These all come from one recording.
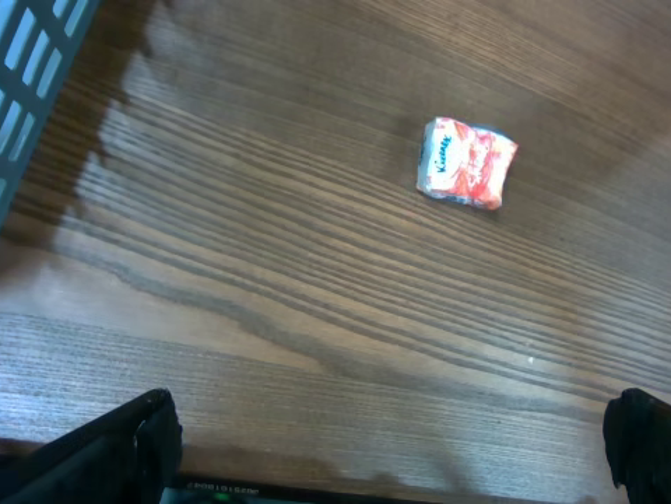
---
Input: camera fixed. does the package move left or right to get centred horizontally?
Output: Left.
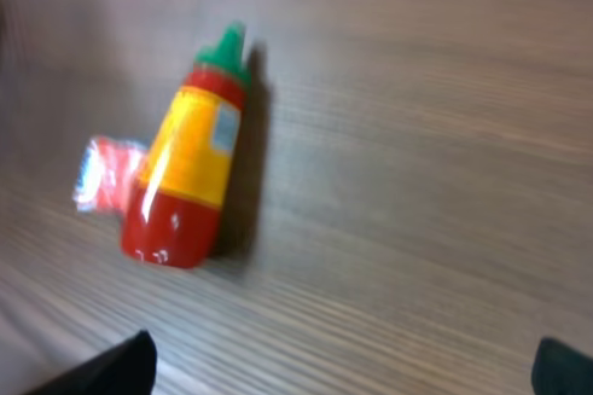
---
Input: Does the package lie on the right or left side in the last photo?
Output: Left.
